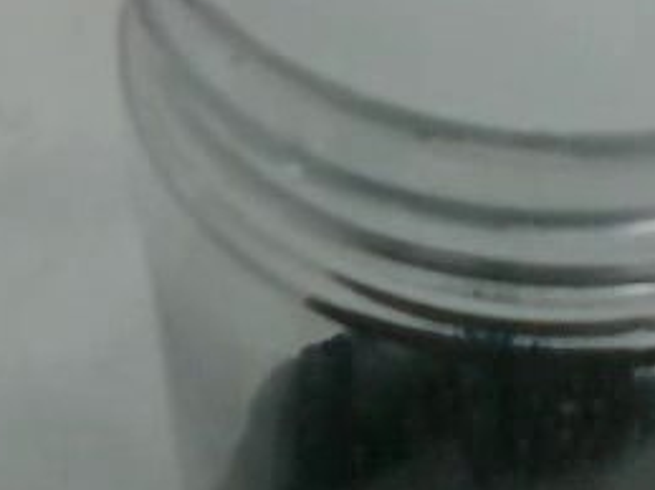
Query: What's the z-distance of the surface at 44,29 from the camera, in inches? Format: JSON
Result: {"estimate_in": 14.0}
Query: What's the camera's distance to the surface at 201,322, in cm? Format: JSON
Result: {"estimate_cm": 29.9}
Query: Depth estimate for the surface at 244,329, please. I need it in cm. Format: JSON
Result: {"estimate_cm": 29.3}
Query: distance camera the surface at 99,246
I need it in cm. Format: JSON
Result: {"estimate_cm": 31.6}
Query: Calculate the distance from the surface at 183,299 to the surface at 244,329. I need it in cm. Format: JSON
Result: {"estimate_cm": 1.7}
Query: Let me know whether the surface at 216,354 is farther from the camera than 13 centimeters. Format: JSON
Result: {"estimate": true}
